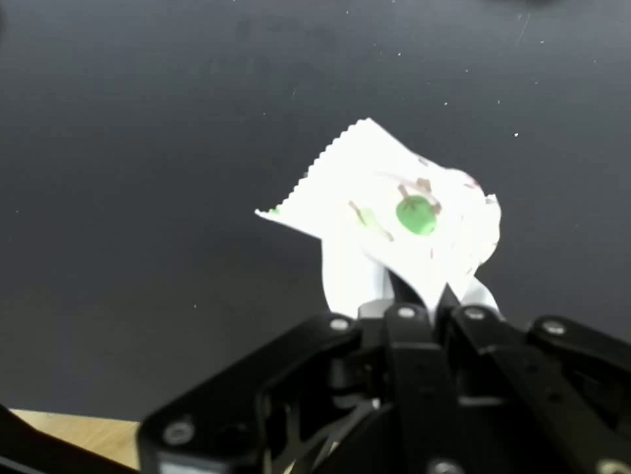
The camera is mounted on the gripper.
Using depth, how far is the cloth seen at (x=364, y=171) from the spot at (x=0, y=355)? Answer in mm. Best guess: 435 millimetres.
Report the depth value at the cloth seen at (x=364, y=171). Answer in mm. Maybe 178 millimetres.
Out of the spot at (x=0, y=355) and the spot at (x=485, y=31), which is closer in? The nearer one is the spot at (x=485, y=31).
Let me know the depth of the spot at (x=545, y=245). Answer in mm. The spot at (x=545, y=245) sits about 446 millimetres away.
